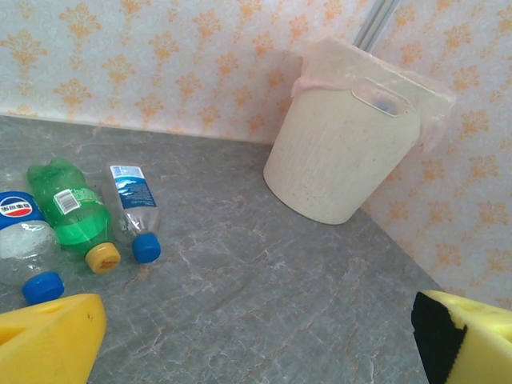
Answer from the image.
1. Relative to the blue-capped bottle at (129, 199), is the gripper on the right or the left in this photo?
right
2. In which horizontal direction must the green bottle at (74, 210) be translated to be centred in the frame?
right
3. Answer right or left: which side of the gripper is the blue cap at (45, 287) on in the image?
left
4. jaws right of the yellow cap at (104, 256)? (Y/N)
Y
5. With respect to the blue-capped bottle at (129, 199), does the blue cap at (45, 287) appear down or up in the frame?
down
6. So if the arm pushes the gripper 110 mm forward, do the fingertips end up past the yellow cap at (104, 256) or not? (Y/N)
N
